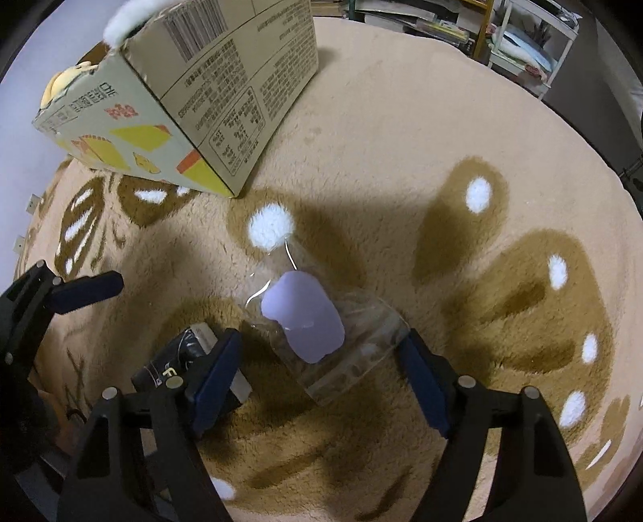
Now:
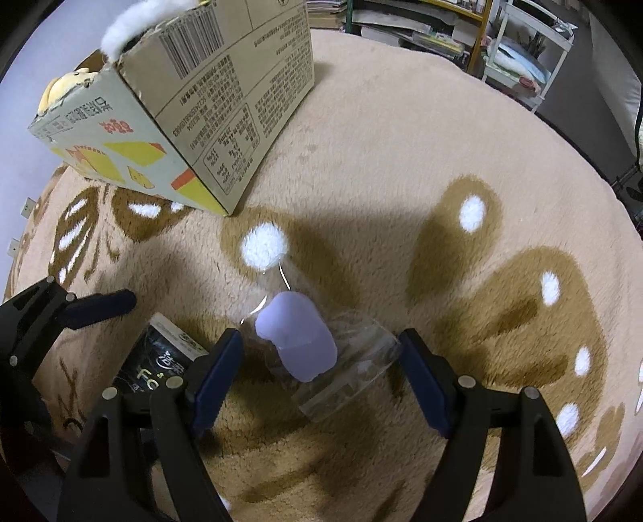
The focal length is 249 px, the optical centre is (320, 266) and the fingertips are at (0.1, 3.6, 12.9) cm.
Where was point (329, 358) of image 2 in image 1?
[336, 338]
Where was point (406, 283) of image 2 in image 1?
[413, 263]
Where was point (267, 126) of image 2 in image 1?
[272, 109]
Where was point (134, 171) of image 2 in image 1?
[139, 157]
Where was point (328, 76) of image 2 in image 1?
[332, 61]
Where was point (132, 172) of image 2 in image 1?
[137, 159]
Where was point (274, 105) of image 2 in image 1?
[278, 88]
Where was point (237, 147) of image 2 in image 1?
[242, 129]
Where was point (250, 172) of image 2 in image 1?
[255, 154]
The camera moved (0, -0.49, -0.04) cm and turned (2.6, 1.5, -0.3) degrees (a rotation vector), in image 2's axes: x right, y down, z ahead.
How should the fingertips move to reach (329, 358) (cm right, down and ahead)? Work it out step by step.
Same point in image 1: (336, 338)
Lens distortion: small
Without the rotation = (336, 338) rotated by (-2.6, -1.5, 0.3) degrees = (329, 350)
Disparity in y = 350 - 358 = -8 px, too small to triangulate
Depth by eye: about 10.5 cm
Right of the camera: about 0.4 cm
Down from the camera: about 4.1 cm
From the fingertips = (right, down, depth) - fingertips = (0.4, 4.1, 10.5) - (0.1, 3.6, 12.9) = (0.3, 0.5, -2.4) cm
Between the fingers? yes
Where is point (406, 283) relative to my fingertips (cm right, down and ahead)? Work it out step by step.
Same point in image 1: (413, 263)
Lens distortion: small
Without the rotation = (413, 263) rotated by (-2.6, -1.5, 0.3) degrees = (406, 275)
Disparity in y = 275 - 283 = -8 px, too small to triangulate
Depth by eye: about 12.4 cm
Right of the camera: about 4.5 cm
Down from the camera: about 0.9 cm
From the fingertips = (right, down, depth) - fingertips = (4.5, 0.9, 12.4) - (0.1, 3.6, 12.9) = (4.4, -2.7, -0.5) cm
Between the fingers? no
